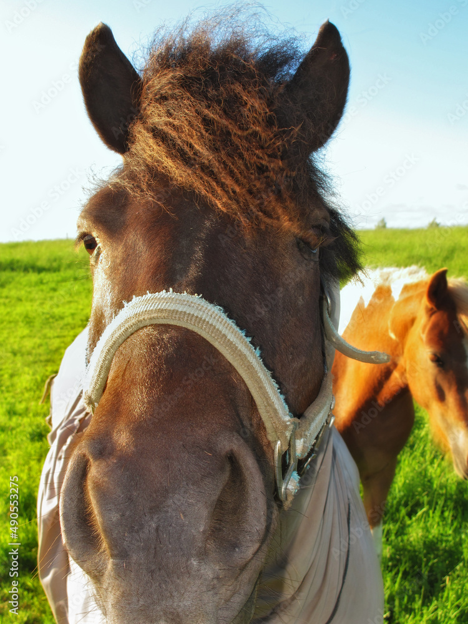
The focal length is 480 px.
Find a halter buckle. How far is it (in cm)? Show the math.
Position in the image: (290, 464)
Endpoints: (280, 500), (293, 422)
Size in pixels = √((293 − 280)² + (500 − 422)²) = 79 px
Real size ≈ 6.5 cm
Depth = focal length × real size ÷ size in pixels = 480 × 6.5 ÷ 79 = 39.5 cm
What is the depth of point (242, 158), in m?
0.423
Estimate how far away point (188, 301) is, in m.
0.365
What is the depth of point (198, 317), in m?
0.360
